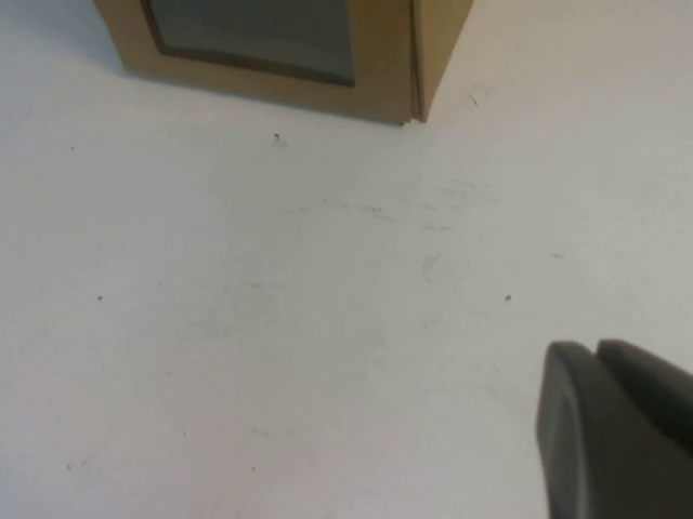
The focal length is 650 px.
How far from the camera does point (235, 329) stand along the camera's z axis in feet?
1.537

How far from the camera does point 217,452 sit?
425mm

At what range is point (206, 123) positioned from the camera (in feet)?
1.884

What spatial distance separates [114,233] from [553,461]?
0.476 m

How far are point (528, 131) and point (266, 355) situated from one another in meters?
0.268

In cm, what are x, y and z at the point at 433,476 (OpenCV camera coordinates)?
(5.8, 12.7, 39.7)

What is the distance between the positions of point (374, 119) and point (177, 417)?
0.935ft

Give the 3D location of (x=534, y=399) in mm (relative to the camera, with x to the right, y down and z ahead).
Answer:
(123, 83, 411)

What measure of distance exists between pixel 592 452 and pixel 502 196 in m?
0.430

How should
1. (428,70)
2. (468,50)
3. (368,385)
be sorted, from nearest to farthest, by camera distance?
(368,385) → (428,70) → (468,50)

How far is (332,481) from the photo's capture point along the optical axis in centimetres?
40.4

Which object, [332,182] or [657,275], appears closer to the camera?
[657,275]

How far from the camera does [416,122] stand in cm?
53.9

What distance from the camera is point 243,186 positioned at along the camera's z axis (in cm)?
53.3

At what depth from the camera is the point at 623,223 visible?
1.522 ft

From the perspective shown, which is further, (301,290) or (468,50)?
(468,50)

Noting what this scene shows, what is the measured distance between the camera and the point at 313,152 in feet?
1.771

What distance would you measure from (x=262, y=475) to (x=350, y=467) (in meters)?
0.056

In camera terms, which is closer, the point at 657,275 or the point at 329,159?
the point at 657,275

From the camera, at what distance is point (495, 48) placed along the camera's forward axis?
567 mm

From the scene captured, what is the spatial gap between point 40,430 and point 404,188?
0.313 metres

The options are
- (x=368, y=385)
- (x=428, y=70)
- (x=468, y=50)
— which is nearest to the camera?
(x=368, y=385)

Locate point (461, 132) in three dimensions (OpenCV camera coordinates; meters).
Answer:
(0.099, -0.108, 0.527)
